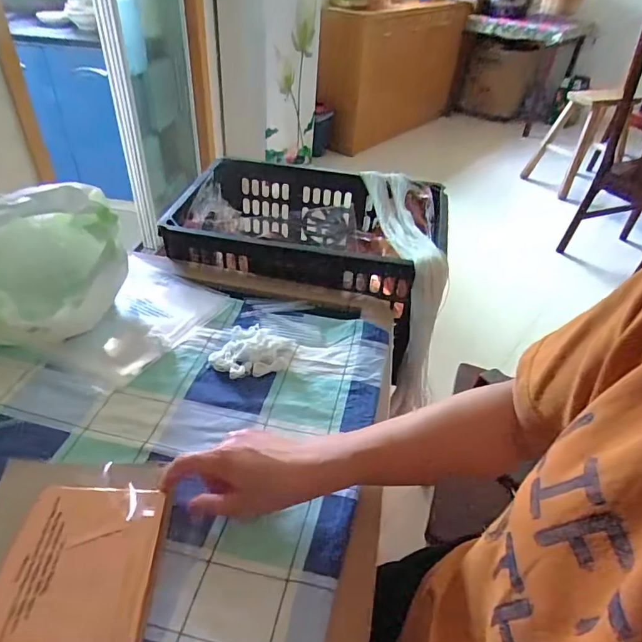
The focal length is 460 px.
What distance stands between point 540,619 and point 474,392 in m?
0.21

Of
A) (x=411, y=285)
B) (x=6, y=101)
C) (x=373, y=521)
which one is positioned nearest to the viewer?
(x=373, y=521)

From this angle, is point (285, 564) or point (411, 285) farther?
point (411, 285)

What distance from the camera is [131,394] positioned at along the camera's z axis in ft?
1.65

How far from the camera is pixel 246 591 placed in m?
0.36

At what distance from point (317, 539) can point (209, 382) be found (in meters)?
0.22

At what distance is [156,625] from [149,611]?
1.1 centimetres

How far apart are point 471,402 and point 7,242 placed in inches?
23.15

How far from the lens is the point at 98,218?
61.9 centimetres

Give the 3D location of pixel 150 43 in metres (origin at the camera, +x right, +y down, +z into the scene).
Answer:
(-0.646, -1.040, 1.767)

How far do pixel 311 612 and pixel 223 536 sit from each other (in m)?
0.10

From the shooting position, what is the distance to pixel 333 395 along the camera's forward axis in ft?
1.72

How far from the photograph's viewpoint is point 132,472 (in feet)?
1.37

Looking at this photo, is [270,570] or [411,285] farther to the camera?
[411,285]

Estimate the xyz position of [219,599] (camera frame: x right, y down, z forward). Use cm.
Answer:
(-8.0, 22.0, 35.3)

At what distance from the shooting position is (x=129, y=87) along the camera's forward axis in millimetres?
1960

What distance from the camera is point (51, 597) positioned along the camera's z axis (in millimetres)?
324

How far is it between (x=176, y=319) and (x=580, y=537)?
0.51 m

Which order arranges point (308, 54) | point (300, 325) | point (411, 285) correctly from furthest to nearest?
point (308, 54) > point (411, 285) > point (300, 325)

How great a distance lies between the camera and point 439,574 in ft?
1.48

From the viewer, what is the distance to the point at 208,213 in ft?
2.74

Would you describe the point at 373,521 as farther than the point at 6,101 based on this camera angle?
No

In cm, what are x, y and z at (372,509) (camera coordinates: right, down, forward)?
(5.2, 19.5, 47.3)
